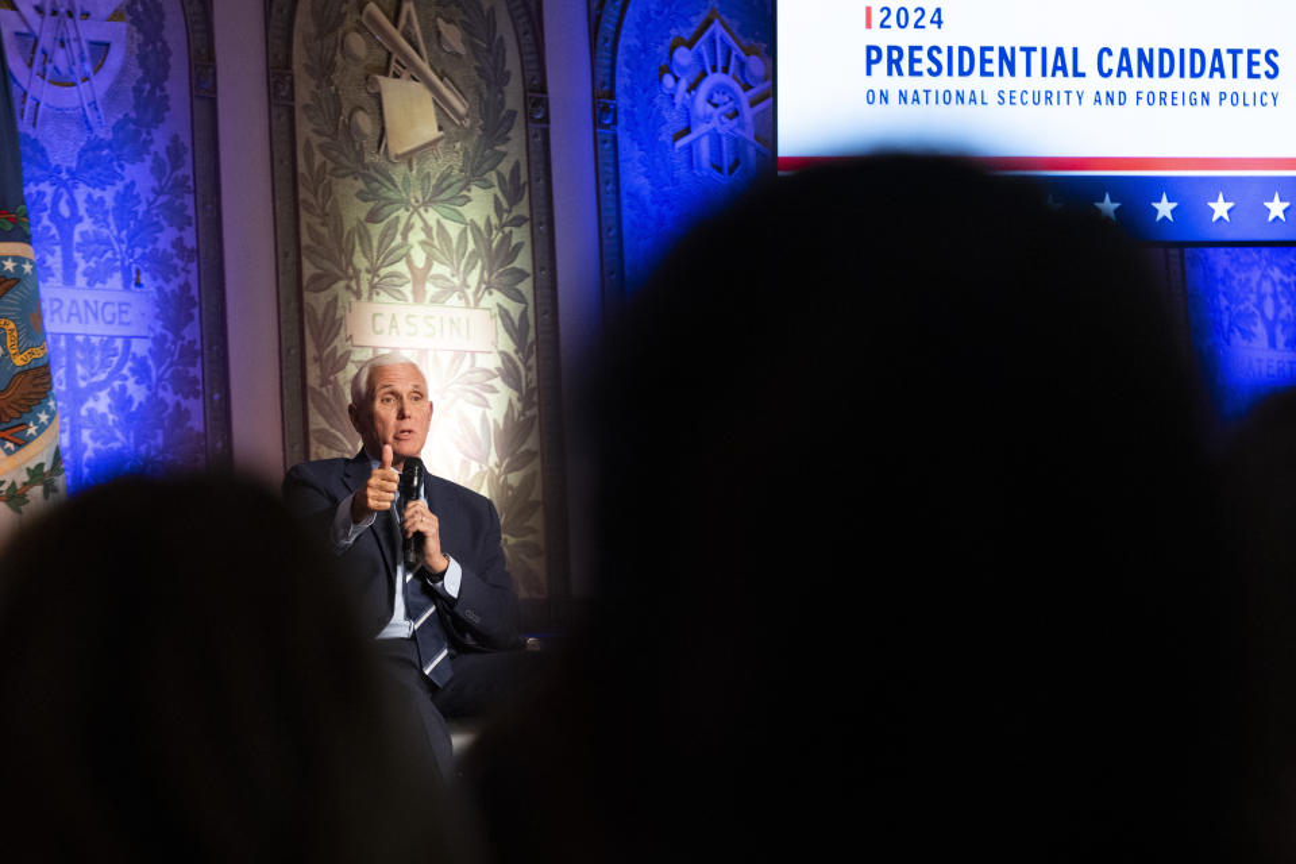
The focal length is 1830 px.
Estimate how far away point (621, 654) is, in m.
1.788
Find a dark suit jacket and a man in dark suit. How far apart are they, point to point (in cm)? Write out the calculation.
Dark suit jacket: pixel (384, 551), depth ≈ 404.9 cm
Man in dark suit: pixel (377, 532), depth ≈ 407.1 cm
Difference across the image ≈ 4.4 cm
Depth difference = 407.1 − 404.9 = 2.2 cm
Distance = √(difference across the image² + depth difference²) = √(4.4² + 2.2²) = 4.9 cm
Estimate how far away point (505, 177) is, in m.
4.713
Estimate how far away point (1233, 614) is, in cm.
176.8
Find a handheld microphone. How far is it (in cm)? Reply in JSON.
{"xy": [407, 497], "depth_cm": 391.2}
